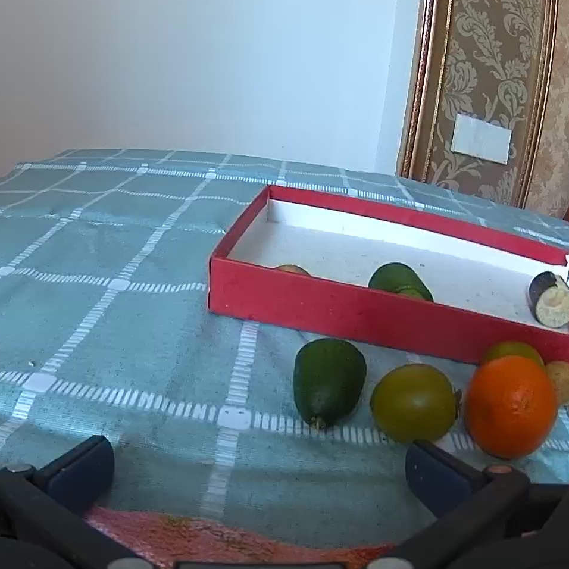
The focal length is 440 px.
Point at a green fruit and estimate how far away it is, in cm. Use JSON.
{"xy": [330, 367], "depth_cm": 17.8}
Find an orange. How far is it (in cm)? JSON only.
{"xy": [509, 399], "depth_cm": 15.6}
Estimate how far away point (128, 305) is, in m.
0.253
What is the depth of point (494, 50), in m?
0.754
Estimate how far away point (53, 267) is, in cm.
28.5
